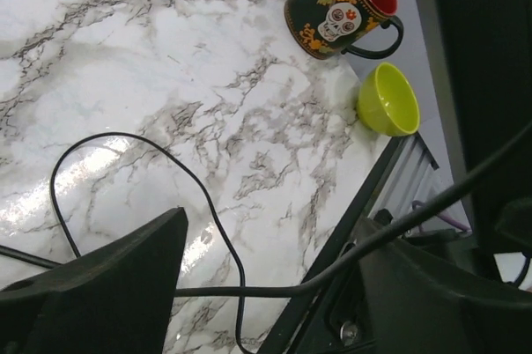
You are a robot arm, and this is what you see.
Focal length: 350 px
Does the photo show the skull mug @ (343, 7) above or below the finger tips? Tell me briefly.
The skull mug @ (343, 7) appears above the finger tips in the photo.
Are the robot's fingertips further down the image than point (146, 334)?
No.
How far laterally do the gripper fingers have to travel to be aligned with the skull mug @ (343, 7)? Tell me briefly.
79mm to the right, more or less.
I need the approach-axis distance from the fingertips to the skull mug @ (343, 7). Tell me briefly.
Close to 346mm.
